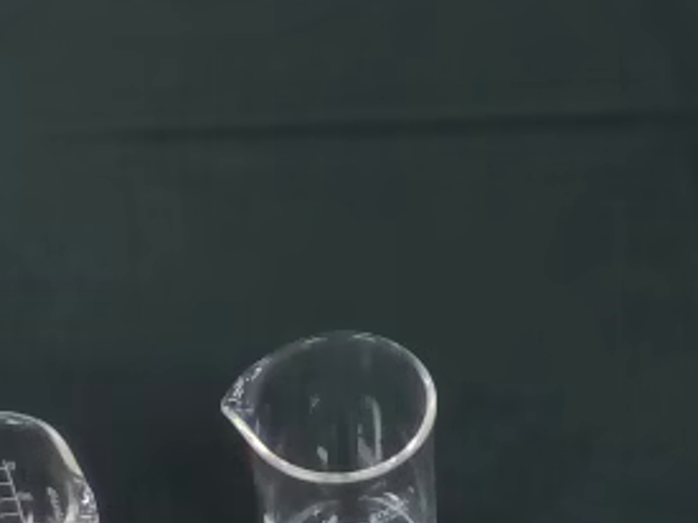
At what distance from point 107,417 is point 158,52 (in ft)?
0.872

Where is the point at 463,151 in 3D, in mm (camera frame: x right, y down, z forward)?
(58, -56, 783)

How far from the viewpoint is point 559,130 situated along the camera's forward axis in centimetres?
79.1

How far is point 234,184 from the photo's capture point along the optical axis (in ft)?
2.534

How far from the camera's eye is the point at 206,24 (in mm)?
877

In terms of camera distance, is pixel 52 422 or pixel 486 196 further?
pixel 486 196

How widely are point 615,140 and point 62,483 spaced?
364mm

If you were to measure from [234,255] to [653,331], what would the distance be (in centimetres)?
19.8

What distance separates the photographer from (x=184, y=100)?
2.706ft

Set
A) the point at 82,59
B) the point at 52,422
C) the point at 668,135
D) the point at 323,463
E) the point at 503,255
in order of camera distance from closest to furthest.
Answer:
1. the point at 323,463
2. the point at 52,422
3. the point at 503,255
4. the point at 668,135
5. the point at 82,59

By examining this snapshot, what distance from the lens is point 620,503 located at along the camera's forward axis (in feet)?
2.020

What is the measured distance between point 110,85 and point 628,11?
291mm

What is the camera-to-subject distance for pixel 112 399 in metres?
0.672

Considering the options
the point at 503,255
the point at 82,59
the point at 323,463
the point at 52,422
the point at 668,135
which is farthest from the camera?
the point at 82,59

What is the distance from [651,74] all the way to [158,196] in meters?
0.270

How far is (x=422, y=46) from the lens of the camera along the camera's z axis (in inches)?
33.52

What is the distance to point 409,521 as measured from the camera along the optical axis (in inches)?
21.61

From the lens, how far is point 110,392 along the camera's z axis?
675 millimetres

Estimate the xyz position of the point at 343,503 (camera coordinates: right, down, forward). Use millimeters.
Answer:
(-1, 81, 524)

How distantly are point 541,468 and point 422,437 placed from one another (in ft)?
0.412

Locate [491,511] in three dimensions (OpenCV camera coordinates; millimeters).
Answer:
(56, 99, 617)

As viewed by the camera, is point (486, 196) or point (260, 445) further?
point (486, 196)

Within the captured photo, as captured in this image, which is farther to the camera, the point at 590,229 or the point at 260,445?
the point at 590,229
